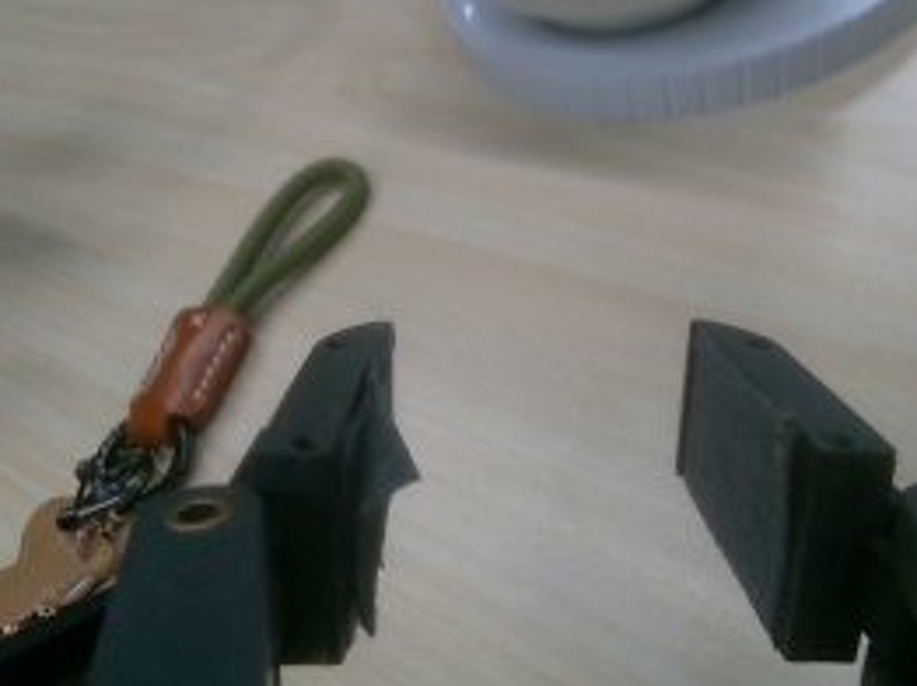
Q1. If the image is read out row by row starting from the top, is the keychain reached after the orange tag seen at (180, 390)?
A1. Yes

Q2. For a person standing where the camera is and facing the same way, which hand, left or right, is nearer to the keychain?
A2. Left

